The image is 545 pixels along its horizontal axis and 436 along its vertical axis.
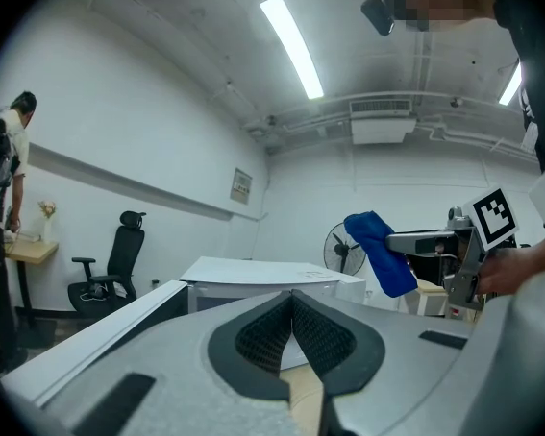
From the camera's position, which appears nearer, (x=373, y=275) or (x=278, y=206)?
(x=373, y=275)

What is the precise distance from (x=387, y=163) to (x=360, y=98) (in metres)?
1.153

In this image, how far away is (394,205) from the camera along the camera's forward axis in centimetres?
180.1

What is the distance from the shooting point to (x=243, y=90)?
1828mm

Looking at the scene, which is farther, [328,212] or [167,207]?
[328,212]

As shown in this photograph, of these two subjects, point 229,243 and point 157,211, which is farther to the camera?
point 229,243

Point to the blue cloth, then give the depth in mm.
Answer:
[378, 251], 188 mm

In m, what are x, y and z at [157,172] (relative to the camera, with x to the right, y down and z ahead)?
(-1.298, -0.507, 1.391)

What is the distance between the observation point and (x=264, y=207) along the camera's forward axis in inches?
119.13

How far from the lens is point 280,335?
8.6cm

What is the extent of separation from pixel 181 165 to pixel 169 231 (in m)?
0.830

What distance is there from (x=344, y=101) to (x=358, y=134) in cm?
60.0

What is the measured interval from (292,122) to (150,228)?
8.876 feet

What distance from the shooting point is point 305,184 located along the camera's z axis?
2.669m

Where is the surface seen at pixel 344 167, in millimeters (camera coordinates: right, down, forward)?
(1272, -911, 2335)

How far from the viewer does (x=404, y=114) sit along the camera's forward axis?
1296mm

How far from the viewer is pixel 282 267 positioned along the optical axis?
1.493ft

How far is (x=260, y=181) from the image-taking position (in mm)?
2988
